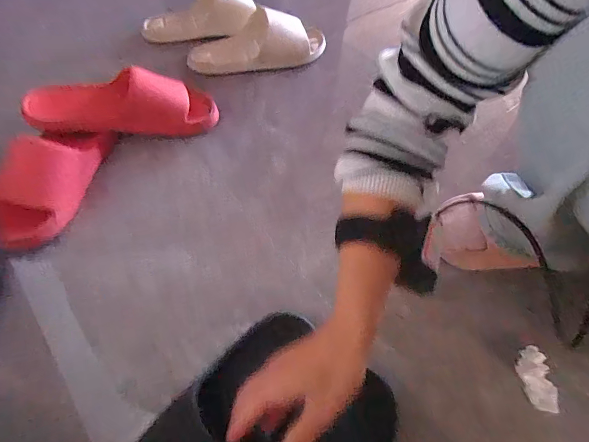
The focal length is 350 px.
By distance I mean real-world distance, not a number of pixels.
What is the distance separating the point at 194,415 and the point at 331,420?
0.506 ft

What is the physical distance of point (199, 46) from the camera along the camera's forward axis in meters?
0.69

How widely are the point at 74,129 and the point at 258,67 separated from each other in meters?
0.35

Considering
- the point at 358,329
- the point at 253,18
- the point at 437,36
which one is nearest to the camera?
the point at 437,36

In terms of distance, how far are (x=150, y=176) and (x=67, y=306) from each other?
212 mm

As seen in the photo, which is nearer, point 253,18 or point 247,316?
point 247,316

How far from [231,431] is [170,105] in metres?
0.47

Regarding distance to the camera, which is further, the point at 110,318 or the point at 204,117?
the point at 204,117

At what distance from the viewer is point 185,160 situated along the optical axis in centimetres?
54.2

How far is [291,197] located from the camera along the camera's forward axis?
20.20 inches

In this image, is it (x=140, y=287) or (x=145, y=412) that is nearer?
(x=145, y=412)

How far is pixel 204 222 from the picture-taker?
49.3 centimetres

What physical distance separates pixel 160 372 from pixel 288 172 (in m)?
0.32

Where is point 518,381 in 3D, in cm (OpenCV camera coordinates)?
(25.6, 18.4, 39.9)

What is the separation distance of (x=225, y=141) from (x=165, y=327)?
0.31 m

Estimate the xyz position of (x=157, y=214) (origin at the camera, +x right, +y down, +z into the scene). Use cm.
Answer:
(-19.4, -0.9, 49.2)

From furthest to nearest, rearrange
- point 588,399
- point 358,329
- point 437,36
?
point 588,399 → point 358,329 → point 437,36

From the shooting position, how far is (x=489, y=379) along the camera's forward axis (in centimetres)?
39.9

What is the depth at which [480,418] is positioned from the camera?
0.37 metres

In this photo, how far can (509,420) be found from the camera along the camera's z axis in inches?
14.78

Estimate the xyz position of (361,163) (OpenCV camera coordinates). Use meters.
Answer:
(0.053, -0.046, 0.276)

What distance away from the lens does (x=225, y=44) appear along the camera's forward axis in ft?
2.30

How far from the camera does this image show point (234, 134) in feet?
1.92
